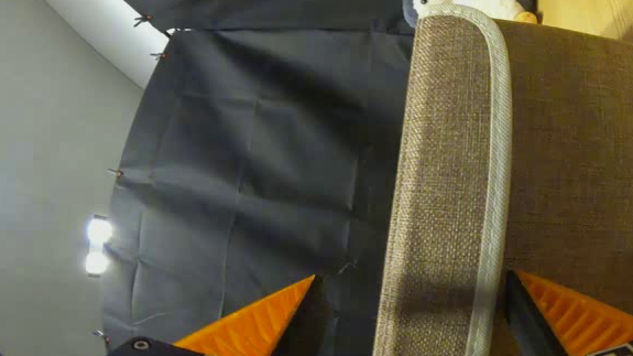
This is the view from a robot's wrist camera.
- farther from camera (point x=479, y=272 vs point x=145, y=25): point x=145, y=25
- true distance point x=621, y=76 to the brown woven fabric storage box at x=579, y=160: 63 mm
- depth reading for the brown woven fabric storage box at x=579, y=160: 134 mm
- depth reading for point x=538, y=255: 136 mm
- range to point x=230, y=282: 1036 mm
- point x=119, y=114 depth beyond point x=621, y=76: 1959 mm
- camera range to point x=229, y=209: 1081 mm
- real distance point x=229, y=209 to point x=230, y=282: 250 mm
